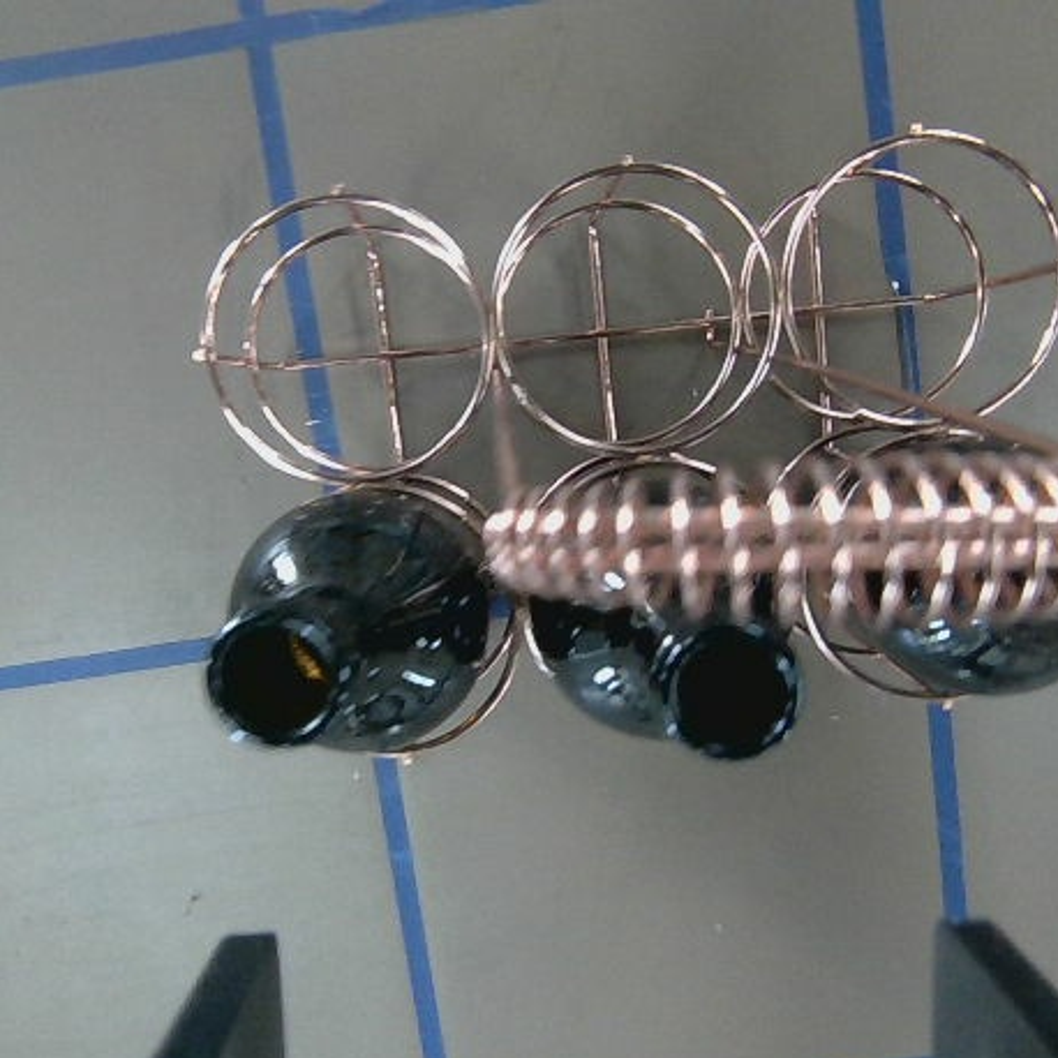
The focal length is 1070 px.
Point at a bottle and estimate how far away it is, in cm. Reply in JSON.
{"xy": [347, 647], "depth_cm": 19.1}
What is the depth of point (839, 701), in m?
0.453
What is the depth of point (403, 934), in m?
0.468
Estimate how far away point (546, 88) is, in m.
0.415
